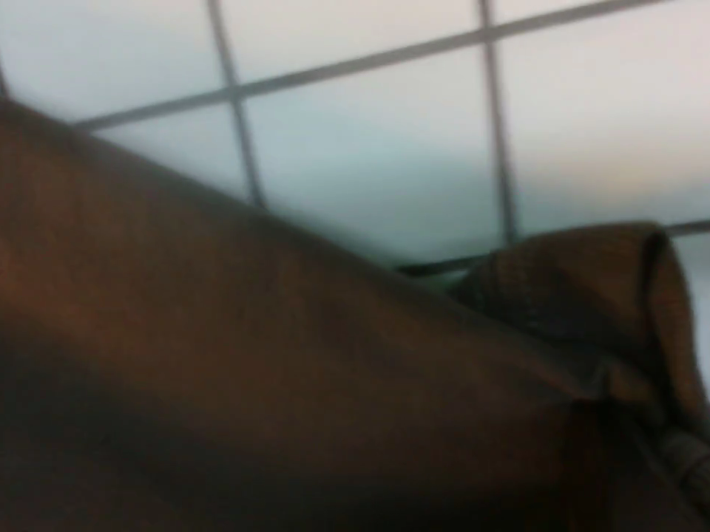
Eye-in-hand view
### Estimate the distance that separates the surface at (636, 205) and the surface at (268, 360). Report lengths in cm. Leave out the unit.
7.7

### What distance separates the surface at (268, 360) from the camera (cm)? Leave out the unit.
13.9

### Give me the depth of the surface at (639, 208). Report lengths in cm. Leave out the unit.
11.4

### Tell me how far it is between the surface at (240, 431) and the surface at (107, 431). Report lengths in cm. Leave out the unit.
3.1

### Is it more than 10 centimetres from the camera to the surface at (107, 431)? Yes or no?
yes

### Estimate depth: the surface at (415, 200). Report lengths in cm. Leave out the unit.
12.3

